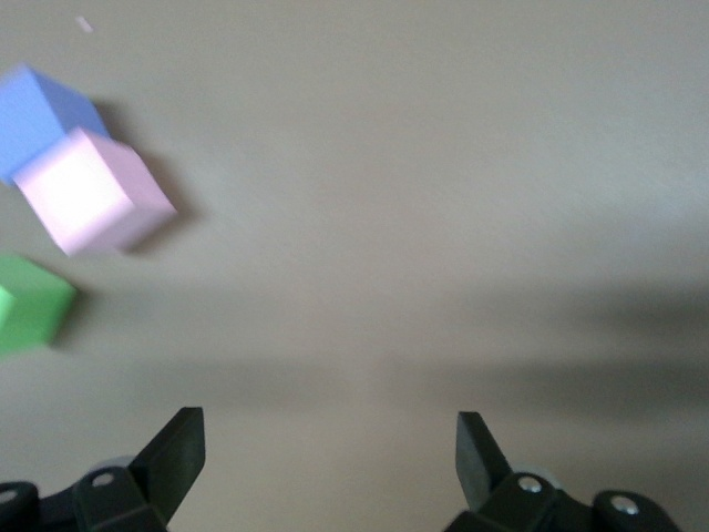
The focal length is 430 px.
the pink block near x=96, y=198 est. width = 3.3 inches
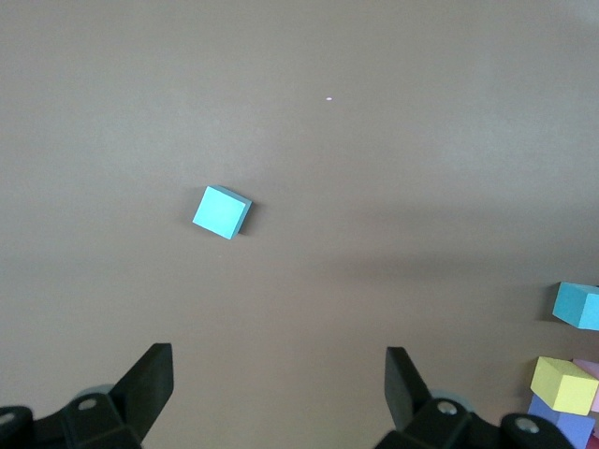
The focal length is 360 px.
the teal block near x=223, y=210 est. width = 2.6 inches
